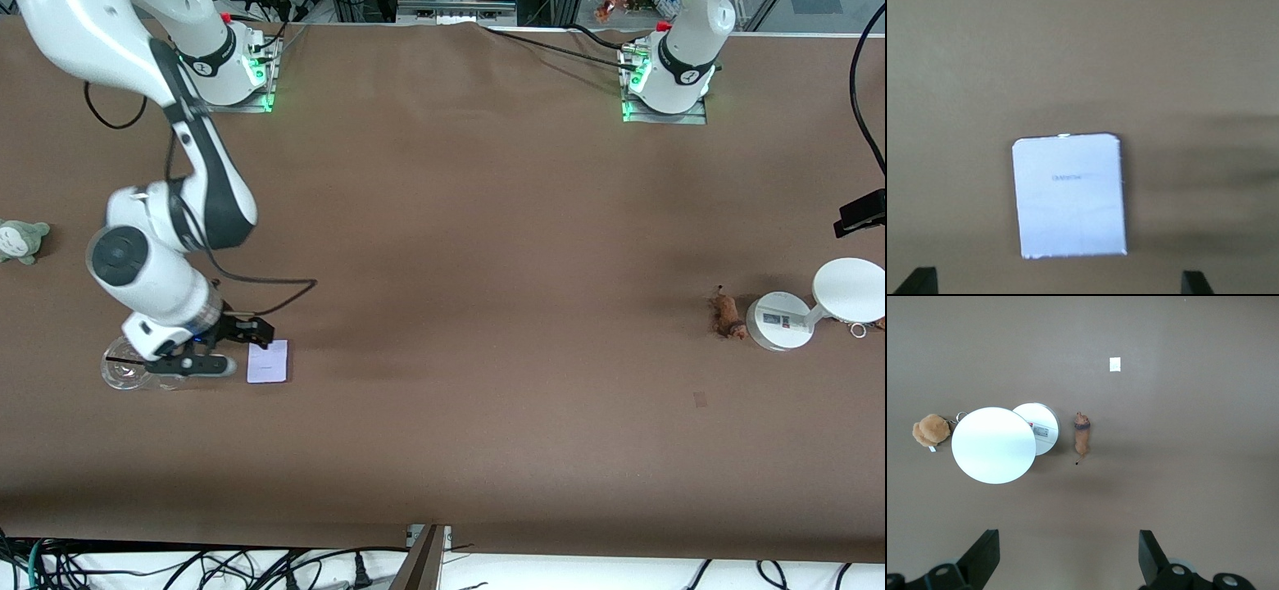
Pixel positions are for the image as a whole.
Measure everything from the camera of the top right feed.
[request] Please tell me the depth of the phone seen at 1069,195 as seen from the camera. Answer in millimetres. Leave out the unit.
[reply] 297
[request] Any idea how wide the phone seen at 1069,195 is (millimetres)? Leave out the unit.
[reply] 77
